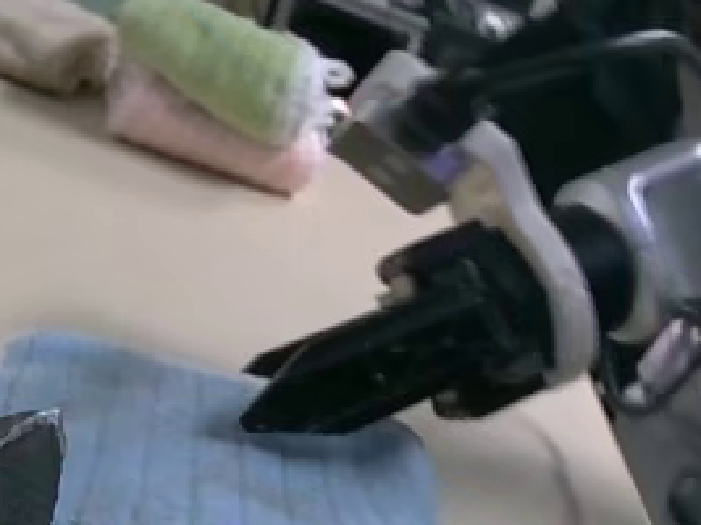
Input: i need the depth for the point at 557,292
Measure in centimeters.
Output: Estimated at 32.0 centimeters.
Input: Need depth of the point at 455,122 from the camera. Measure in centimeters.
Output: Estimated at 33.3 centimeters.
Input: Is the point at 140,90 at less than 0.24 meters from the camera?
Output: no
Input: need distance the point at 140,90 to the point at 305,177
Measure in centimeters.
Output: Estimated: 11.1 centimeters.
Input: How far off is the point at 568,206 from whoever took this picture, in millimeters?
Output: Maybe 356 millimeters.
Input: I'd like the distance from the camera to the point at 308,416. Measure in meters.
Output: About 0.286 meters.
